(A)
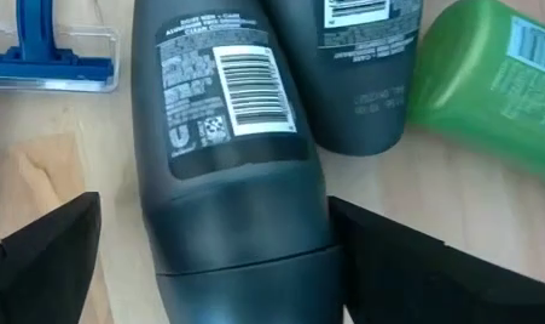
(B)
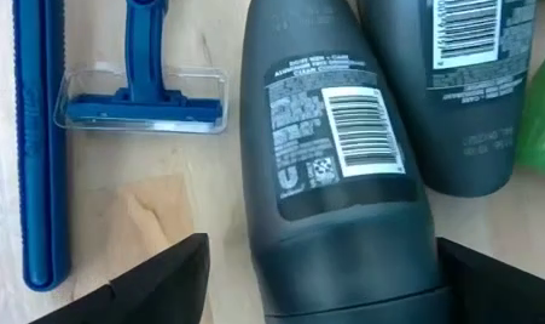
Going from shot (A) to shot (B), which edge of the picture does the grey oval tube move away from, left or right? left
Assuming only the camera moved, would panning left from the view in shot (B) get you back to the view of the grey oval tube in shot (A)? no
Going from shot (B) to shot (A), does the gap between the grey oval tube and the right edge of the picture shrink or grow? grow
